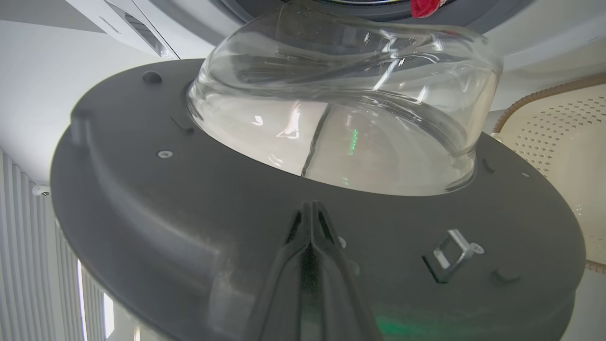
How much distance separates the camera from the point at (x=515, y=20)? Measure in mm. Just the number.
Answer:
240
